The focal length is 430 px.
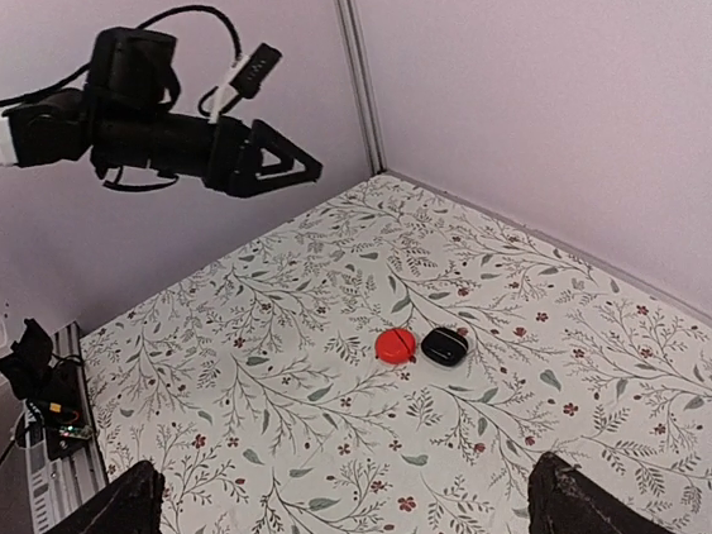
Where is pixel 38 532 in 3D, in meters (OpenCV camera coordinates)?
(-0.391, 0.333, 0.364)

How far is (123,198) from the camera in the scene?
68.1cm

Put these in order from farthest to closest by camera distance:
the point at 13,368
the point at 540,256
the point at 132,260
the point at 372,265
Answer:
the point at 132,260 → the point at 372,265 → the point at 540,256 → the point at 13,368

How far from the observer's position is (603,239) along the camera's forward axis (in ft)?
1.875

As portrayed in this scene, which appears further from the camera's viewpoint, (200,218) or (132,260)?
(200,218)

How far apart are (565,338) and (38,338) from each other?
0.694 meters

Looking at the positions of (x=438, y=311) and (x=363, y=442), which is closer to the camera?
(x=363, y=442)

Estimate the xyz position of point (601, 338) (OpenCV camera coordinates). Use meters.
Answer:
(0.304, 0.088, 0.472)

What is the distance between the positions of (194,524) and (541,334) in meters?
0.458

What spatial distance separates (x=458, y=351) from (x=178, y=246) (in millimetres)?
564

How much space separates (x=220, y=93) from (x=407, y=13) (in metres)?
0.469

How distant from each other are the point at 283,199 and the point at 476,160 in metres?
0.400

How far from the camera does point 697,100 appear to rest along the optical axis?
36.0cm

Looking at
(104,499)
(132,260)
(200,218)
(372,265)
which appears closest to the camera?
(104,499)

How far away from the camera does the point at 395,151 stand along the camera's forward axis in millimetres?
904

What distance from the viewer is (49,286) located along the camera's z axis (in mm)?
650

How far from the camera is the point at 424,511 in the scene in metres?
0.360

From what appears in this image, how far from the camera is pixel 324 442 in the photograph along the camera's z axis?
443 mm

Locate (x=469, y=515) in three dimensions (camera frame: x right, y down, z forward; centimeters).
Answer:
(10.8, 23.1, 34.8)

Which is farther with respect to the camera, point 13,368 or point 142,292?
point 142,292

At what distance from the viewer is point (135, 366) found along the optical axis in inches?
22.93

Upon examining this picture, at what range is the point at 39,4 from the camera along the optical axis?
0.455m

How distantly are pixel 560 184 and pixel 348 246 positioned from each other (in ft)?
1.180
